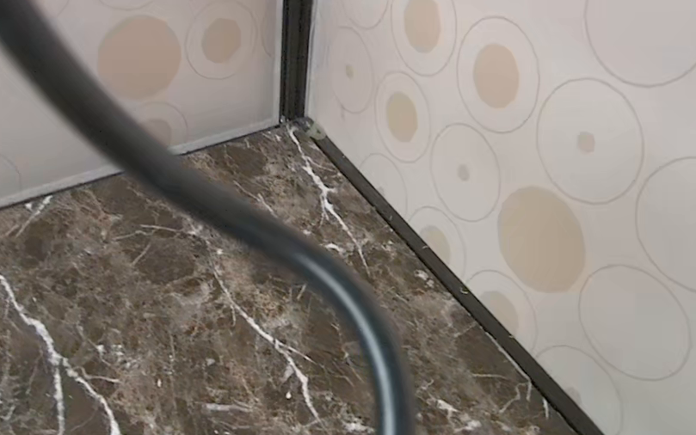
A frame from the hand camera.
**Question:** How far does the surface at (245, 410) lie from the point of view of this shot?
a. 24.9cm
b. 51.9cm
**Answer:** b

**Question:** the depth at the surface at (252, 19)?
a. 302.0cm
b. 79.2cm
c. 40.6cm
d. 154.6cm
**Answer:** b

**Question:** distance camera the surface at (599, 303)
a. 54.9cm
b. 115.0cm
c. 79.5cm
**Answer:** a

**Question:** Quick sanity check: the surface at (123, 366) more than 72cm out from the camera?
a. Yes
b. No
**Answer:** b

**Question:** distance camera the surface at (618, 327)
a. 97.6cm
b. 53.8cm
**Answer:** b

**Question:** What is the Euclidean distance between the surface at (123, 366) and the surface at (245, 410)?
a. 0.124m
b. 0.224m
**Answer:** a

